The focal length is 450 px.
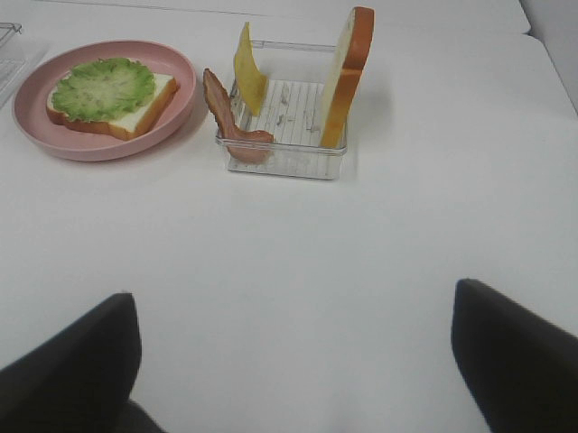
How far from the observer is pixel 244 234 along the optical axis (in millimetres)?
432

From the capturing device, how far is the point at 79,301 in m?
0.384

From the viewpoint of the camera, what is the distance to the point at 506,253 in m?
0.420

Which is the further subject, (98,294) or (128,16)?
(128,16)

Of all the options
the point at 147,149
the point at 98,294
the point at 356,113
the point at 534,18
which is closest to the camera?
the point at 98,294

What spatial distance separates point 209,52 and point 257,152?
0.246 metres

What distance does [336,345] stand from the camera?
1.183 ft

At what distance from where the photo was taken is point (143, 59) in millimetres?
596

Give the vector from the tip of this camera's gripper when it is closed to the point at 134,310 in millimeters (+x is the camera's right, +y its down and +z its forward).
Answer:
(-39, -3, -5)

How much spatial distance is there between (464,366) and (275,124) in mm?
446

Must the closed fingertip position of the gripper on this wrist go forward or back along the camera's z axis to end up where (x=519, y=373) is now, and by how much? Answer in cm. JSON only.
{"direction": "back", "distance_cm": 2.9}

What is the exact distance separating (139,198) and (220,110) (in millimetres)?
122

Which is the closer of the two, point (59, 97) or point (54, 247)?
point (54, 247)

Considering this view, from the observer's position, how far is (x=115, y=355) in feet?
0.340

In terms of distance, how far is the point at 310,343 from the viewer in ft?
1.186

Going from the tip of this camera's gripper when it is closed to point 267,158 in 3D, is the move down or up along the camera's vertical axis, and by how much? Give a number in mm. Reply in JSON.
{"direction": "up", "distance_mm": 74}

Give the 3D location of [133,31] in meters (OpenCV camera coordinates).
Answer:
(-0.228, -0.247, 0.665)

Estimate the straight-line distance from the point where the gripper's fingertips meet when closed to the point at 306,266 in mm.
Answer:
290

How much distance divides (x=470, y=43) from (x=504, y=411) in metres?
0.652

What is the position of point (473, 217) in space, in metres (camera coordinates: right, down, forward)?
(0.181, 0.018, 0.446)

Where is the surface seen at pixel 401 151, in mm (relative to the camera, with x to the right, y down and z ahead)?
(126, -55, 508)

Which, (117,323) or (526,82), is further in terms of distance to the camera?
(526,82)

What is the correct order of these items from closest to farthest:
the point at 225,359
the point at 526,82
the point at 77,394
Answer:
the point at 77,394 → the point at 225,359 → the point at 526,82

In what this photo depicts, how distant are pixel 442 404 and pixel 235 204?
0.828ft

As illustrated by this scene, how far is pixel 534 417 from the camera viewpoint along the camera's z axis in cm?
8.6

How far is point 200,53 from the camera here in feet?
2.069

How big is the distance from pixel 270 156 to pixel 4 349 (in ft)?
0.923
